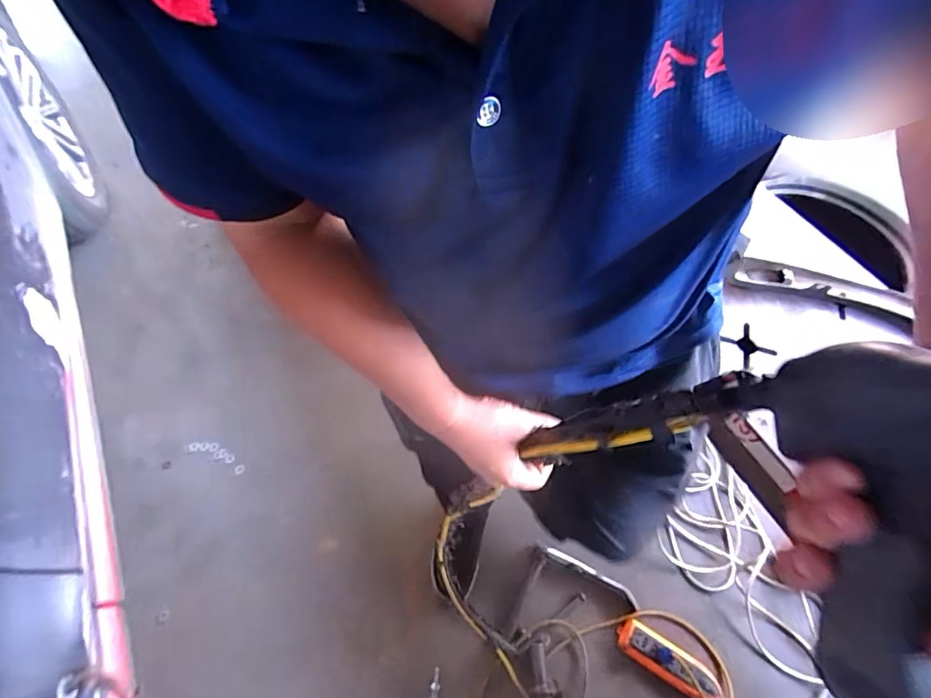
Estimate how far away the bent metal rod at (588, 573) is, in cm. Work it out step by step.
Edges: (506, 631), (638, 602)
Physical span ≈ 32.1 cm
Span in the image = √((638 − 506)² + (631 − 602)²) = 135 px
Focal length ≈ 490 px
Distance from the camera = focal length × physical span ÷ span in the image = 490 × 32.1 ÷ 135 = 116.5 cm
